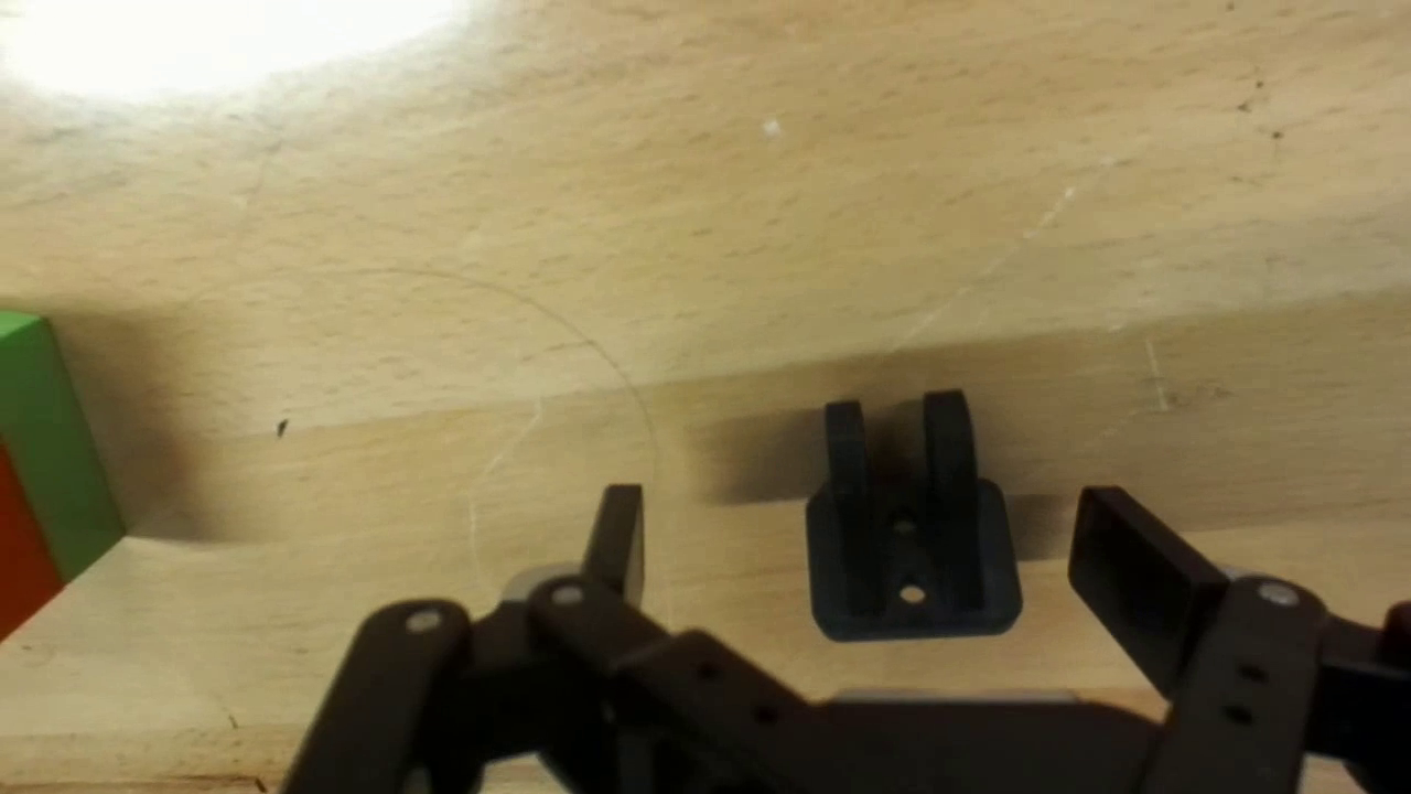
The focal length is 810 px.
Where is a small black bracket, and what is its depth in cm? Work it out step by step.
Pixel: (913, 571)
Opposite edges: (807, 525), (1004, 509)
Size in the image = sqrt((1004 - 807)^2 + (525 - 509)^2) = 198 px
Real size: about 3.9 cm
Distance = focal length * real size / size in the image = 810 * 3.9 / 198 = 16.0 cm
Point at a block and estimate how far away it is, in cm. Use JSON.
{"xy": [46, 433], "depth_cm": 18.3}
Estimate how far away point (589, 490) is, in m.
0.186
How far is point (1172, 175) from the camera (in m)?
0.137
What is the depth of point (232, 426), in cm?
18.9
